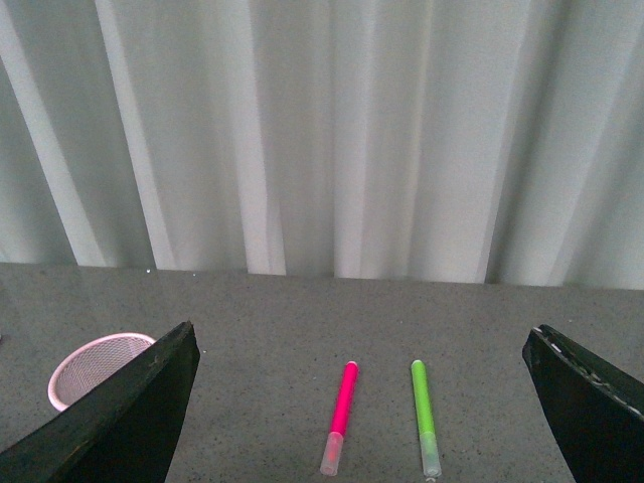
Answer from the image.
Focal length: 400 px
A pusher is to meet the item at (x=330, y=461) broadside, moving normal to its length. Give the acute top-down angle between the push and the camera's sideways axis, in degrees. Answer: 14
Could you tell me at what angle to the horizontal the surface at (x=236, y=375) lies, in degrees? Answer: 0
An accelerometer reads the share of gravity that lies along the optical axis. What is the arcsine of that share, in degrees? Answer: 29
